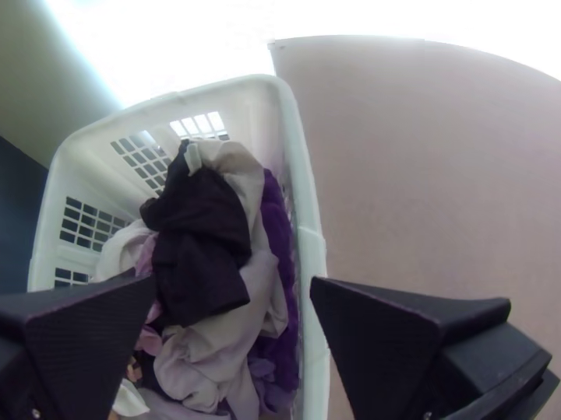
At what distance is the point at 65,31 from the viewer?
34.2 centimetres

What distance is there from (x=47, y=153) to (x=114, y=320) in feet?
3.440

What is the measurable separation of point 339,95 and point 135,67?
48.4cm

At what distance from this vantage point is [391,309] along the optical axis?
62 mm

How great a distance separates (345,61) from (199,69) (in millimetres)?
369

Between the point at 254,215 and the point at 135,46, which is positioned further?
the point at 135,46

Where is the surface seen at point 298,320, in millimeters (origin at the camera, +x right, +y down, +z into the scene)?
(27, 145, 337)

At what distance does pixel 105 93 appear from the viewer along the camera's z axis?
1.798 feet

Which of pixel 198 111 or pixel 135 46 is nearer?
pixel 198 111

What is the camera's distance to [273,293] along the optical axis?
12.59 inches

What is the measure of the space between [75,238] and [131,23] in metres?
0.445

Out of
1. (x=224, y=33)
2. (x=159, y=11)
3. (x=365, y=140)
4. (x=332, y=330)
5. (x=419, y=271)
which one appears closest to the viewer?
(x=332, y=330)

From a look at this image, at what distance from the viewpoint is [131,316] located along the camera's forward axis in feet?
0.253

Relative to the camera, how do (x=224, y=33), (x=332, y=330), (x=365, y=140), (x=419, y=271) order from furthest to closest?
(x=224, y=33)
(x=365, y=140)
(x=419, y=271)
(x=332, y=330)

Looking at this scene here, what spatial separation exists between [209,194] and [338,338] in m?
0.275

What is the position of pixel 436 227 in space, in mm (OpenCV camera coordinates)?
(167, 17, 250)

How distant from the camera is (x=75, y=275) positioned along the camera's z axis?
34.8 centimetres

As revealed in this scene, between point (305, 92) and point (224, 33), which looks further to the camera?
point (224, 33)

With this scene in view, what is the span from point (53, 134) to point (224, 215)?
78.9cm

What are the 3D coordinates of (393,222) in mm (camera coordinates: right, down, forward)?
(115, 12, 255)

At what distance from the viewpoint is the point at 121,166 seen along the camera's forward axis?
1.388 ft

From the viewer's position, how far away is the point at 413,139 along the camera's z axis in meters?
0.289

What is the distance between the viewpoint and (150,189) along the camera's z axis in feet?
1.642
